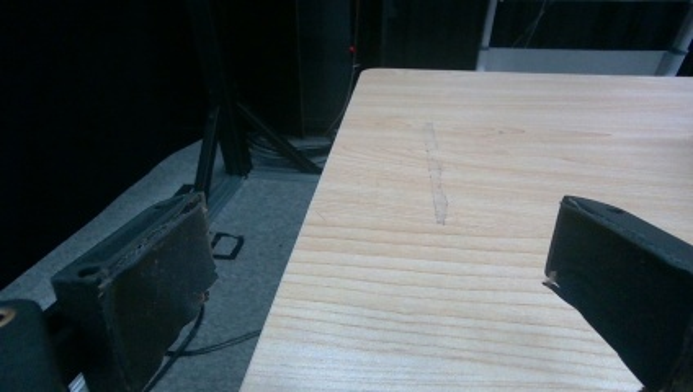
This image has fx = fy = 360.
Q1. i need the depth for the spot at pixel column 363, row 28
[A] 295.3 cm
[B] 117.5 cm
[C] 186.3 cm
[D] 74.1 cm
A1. [B]

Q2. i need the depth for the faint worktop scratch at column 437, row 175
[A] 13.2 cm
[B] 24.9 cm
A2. [B]

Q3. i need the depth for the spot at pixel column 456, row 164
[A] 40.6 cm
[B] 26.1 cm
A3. [B]

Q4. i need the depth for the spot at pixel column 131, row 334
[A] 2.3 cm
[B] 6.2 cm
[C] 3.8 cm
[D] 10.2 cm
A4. [B]

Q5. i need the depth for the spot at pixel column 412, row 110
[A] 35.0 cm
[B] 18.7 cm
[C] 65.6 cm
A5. [A]

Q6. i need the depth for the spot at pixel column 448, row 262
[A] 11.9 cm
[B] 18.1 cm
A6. [B]

